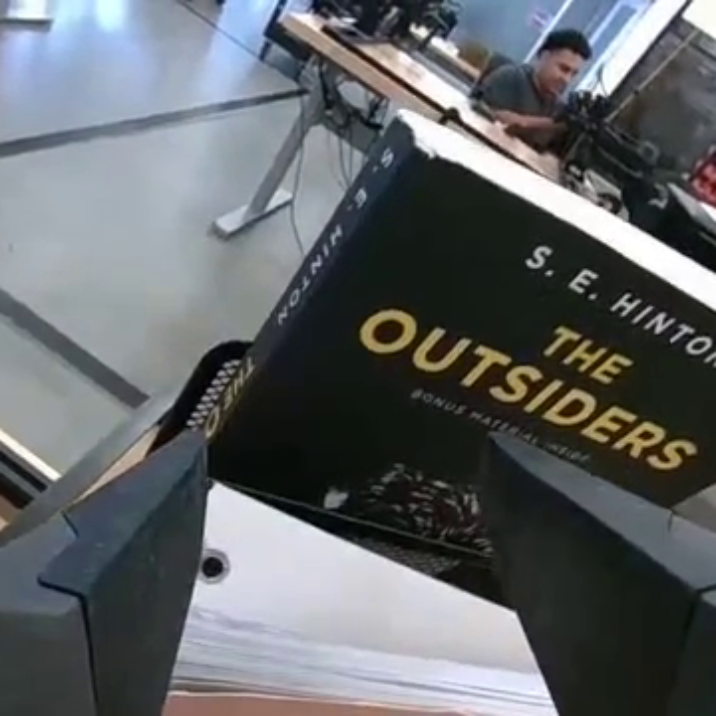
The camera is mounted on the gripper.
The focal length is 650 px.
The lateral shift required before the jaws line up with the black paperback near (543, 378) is 52 mm to the right.
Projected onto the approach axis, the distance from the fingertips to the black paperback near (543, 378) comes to 57 mm.
